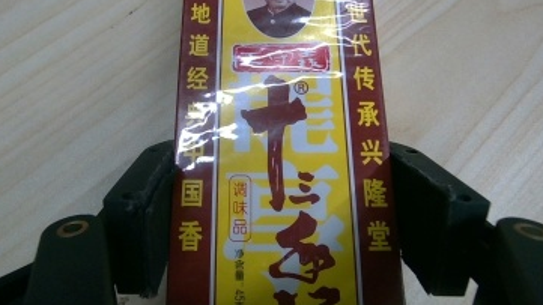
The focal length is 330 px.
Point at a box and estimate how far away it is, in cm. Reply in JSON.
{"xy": [283, 239], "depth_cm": 7.4}
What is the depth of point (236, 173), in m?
0.08
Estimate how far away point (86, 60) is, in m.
0.12
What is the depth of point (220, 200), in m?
0.08
